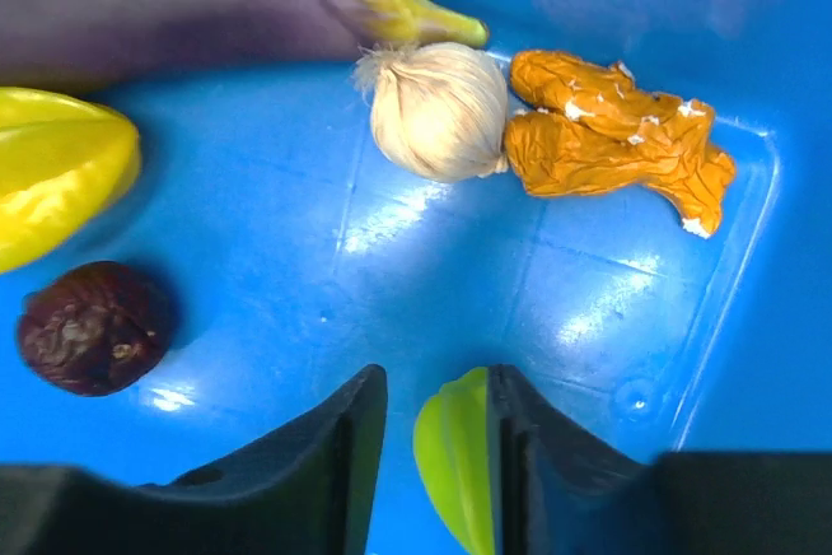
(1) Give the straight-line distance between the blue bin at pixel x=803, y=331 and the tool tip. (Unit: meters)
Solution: 0.134 metres
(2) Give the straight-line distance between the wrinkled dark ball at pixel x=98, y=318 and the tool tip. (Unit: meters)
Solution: 0.128 metres
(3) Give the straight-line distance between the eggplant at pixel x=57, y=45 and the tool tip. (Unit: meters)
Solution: 0.155 metres
